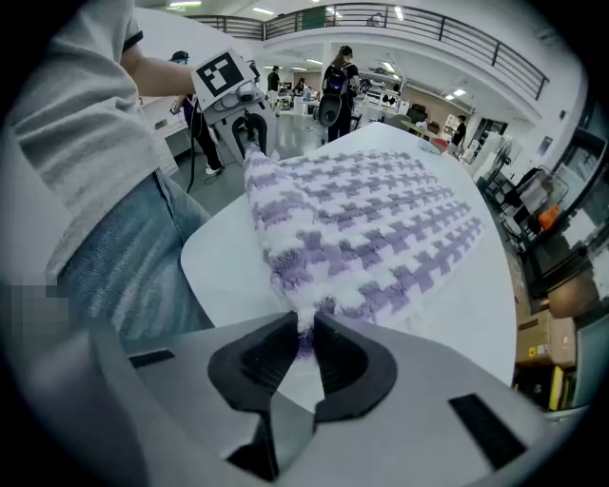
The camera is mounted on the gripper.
For the spot at pixel (x=339, y=184) and the spot at pixel (x=253, y=247), which is farther from the camera? The spot at pixel (x=339, y=184)
Camera distance of the spot at pixel (x=441, y=242)? 0.176 m
distance from camera to the spot at pixel (x=190, y=282)? 0.143 m
Check which of the spot at pixel (x=242, y=260) and the spot at pixel (x=274, y=125) is farther from the camera. The spot at pixel (x=274, y=125)
So how far away from us is the spot at pixel (x=204, y=301) in this picture? 0.132 m
